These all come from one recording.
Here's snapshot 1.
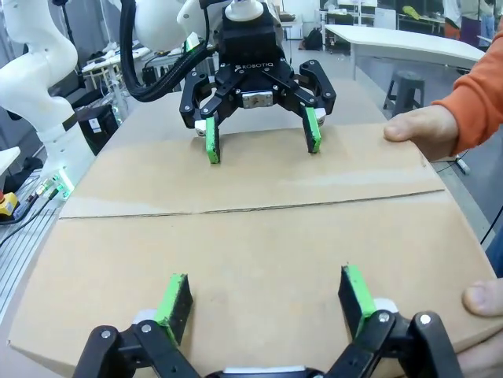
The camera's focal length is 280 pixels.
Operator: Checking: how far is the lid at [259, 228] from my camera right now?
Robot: 19.6 centimetres
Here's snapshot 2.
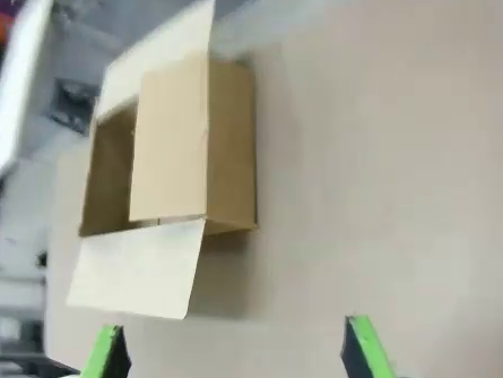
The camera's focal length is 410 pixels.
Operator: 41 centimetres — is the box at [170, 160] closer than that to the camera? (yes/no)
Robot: No
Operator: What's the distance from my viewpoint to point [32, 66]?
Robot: 165.9 centimetres
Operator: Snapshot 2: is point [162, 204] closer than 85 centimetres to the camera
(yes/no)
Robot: Yes
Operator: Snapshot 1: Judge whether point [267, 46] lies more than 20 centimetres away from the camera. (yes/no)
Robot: Yes
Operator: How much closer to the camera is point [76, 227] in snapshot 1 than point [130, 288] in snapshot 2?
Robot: 36.4 centimetres
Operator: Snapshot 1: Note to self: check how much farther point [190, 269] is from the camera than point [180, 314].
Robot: 4.2 centimetres
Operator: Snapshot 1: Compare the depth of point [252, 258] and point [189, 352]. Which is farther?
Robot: Point [252, 258]
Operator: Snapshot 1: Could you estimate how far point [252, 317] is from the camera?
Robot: 13.4 centimetres
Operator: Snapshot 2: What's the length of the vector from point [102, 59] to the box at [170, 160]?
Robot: 303.1 centimetres
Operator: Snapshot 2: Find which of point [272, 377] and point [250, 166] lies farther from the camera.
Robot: Point [250, 166]
